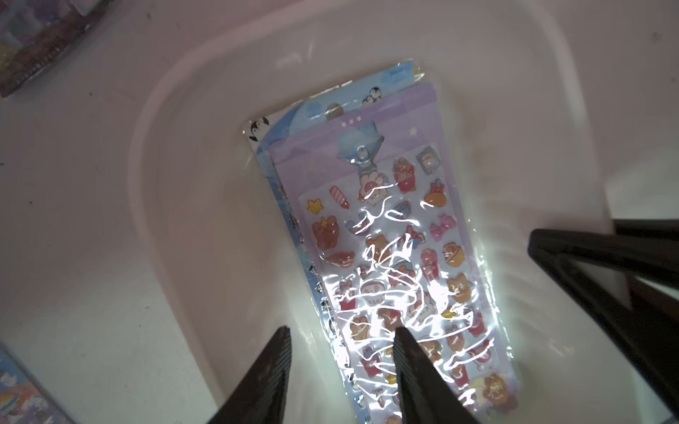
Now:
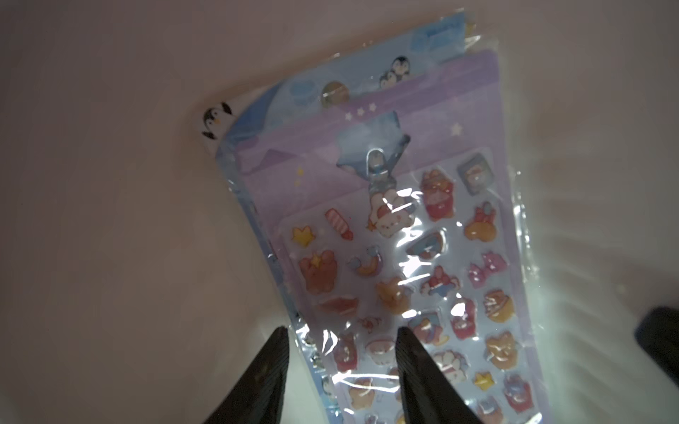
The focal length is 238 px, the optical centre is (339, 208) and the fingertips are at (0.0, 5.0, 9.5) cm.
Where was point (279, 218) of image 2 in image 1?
[298, 194]
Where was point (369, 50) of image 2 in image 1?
[355, 83]
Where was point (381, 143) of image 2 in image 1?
[365, 141]
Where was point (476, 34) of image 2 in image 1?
[421, 72]
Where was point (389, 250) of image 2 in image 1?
[374, 215]
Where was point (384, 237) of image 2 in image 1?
[370, 206]
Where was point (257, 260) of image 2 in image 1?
[282, 229]
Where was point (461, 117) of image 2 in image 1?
[415, 123]
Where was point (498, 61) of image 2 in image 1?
[435, 88]
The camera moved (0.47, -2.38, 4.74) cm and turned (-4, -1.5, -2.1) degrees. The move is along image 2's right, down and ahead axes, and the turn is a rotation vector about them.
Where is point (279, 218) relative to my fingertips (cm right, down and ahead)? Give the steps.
Same point in image 1: (298, 194)
Lens distortion: small
Without the rotation = (298, 194) rotated by (4, 1.5, 2.1) degrees = (305, 176)
Parallax in y = 176 - 218 = -42 px
Pixels from centre = 176 - 208 = -32 px
Depth = (focal length * move down - pixels from centre * move ahead) / parallax = (238 * (-2.38) - (-32) * 4.74) / (-42) = (-566.44 - (-151.68)) / (-42) = -414.76 / (-42) = 9.9 cm
Right of the camera = (x - centre x) * depth / focal length = (279 - 339) * 9.9 / 238 = -2.5 cm
Down from the camera = (y - centre y) * depth / focal length = (218 - 208) * 9.9 / 238 = 0.4 cm
From the fingertips = (right, down, depth) - fingertips = (-2.5, 0.4, 9.9) - (0.0, 5.0, 9.5) = (-2.5, -4.6, 0.4) cm
Between the fingers? no
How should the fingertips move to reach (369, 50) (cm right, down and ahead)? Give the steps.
Same point in image 1: (355, 83)
Lens distortion: small, but non-square pixels can throw off triangulation
Estimated depth ≈ 8.6 cm
Right of the camera ≈ 1.1 cm
Down from the camera ≈ -5.3 cm
From the fingertips = (right, down, depth) - fingertips = (1.1, -5.3, 8.6) - (0.0, 5.0, 9.5) = (1.1, -10.3, -0.9) cm
Between the fingers? no
